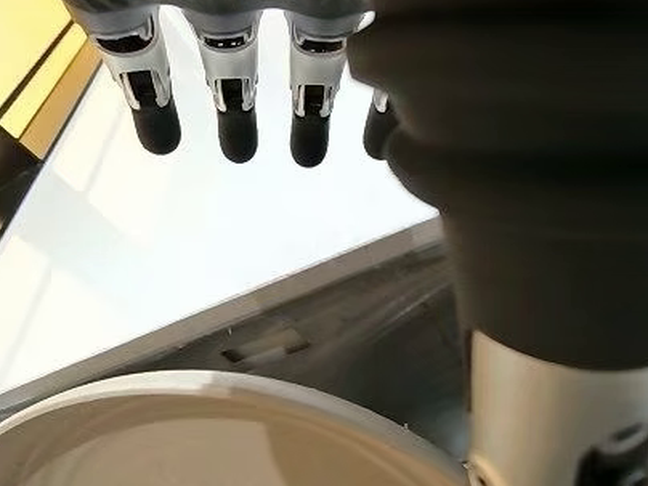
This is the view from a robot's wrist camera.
[request] Looking at this photo, what's the depth of point [387, 56] (cm)?
[reply] 5.9cm
[request] Checking: how far is point [478, 419] from my camera right now (cm)?
[reply] 7.7cm
[request] What's the camera depth reading for point [512, 251] (cm)?
[reply] 6.1cm
[request] Based on this photo, what's the distance between point [586, 218] and point [627, 151] (cm)?
[reply] 0.7cm
[request] Now find how far point [387, 56] is from point [408, 178]. In cm, please.
[reply] 1.5cm
